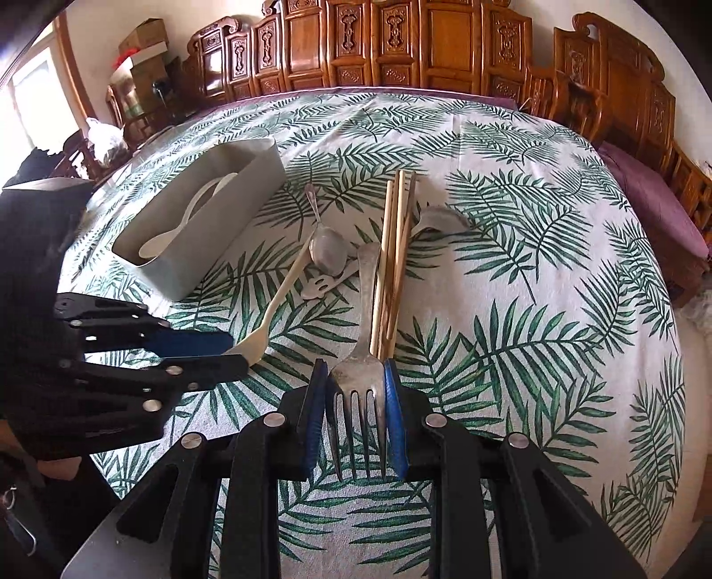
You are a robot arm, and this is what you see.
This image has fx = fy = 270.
Q1. How far is the palm-leaf tablecloth near 534,311 from where the picture was taken, in cm? Number only.
A1. 17.3

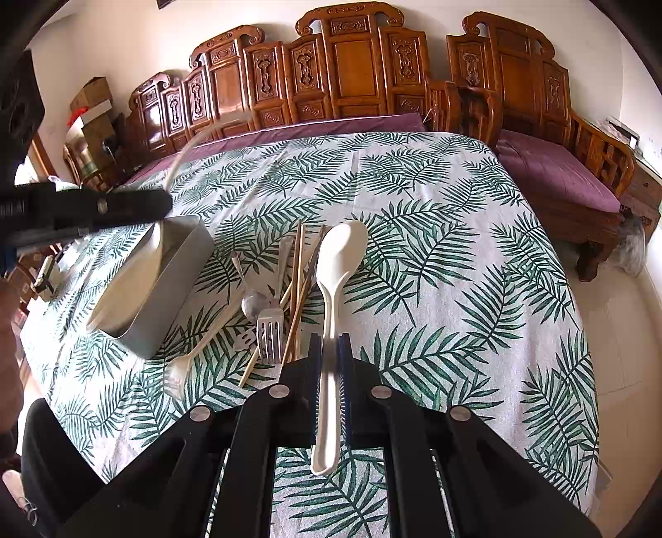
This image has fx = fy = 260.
Q2. How far is the grey bin near 165,285 from where the picture was taken, in cm? Number only.
A2. 25.7

